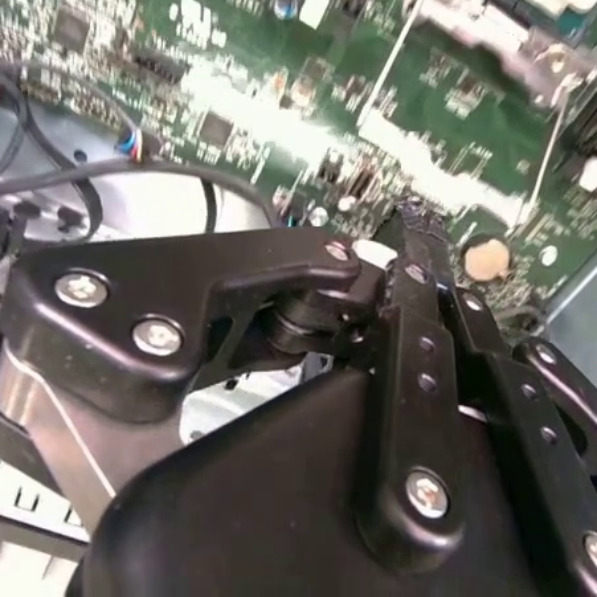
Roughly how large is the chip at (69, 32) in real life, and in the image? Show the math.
Physical size ≈ 1.3 cm
Endpoints: (66, 48), (75, 12)
Size in the image = √((75 − 66)² + (48 − 12)²) = 37 px
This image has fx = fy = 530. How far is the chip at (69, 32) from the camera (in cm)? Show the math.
Depth = focal length × physical size ÷ size in the image = 530 × 1.3 ÷ 37 = 18.6 cm
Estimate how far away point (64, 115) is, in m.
0.213
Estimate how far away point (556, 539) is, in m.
0.066
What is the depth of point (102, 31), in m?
0.185
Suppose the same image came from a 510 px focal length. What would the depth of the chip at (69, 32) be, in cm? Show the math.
Depth = focal length × physical size ÷ size in the image = 510 × 1.3 ÷ 37 = 17.9 cm
